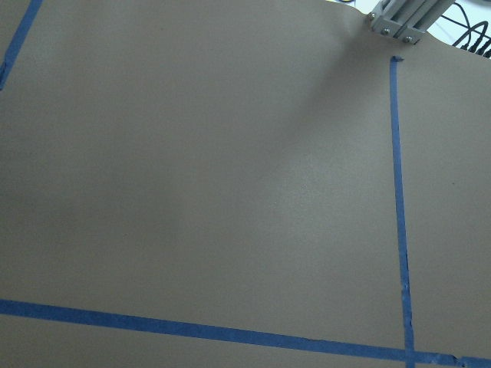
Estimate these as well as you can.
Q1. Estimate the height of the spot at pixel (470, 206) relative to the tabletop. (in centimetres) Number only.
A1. 0.0

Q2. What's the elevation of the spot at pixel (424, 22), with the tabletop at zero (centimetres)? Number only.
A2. 3.9

